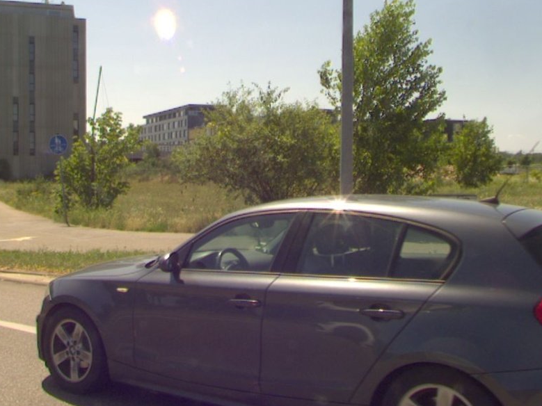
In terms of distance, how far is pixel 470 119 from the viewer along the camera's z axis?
164ft

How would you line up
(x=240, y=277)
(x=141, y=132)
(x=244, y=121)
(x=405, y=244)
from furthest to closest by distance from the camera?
(x=141, y=132) → (x=244, y=121) → (x=240, y=277) → (x=405, y=244)

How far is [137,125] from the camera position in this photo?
75.7 ft

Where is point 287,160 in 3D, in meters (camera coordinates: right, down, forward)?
(0.40, -1.08, 17.78)

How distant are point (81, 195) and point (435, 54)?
1162 centimetres

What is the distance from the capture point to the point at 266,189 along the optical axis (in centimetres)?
1943

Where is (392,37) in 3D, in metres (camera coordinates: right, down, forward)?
(3.23, -4.26, 18.55)

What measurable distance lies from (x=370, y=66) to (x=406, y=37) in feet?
3.86

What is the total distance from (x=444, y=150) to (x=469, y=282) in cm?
1550

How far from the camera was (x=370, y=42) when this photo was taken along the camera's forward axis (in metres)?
18.7

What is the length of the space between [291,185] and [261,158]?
3.67ft

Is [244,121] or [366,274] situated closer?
[366,274]

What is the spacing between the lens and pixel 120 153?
74.2 feet

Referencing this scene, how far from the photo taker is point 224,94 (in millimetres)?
19155

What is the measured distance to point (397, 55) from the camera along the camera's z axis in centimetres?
1852

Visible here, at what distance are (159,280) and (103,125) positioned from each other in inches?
744

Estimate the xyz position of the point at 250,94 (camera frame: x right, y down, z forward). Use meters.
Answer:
(-0.63, -3.03, 19.63)

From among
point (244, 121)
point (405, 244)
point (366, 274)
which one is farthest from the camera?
point (244, 121)

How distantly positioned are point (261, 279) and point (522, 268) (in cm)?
140

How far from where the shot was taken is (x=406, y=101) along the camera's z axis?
1823cm

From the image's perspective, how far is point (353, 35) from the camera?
1032 centimetres

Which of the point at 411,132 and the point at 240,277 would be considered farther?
the point at 411,132

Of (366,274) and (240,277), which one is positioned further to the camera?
(366,274)
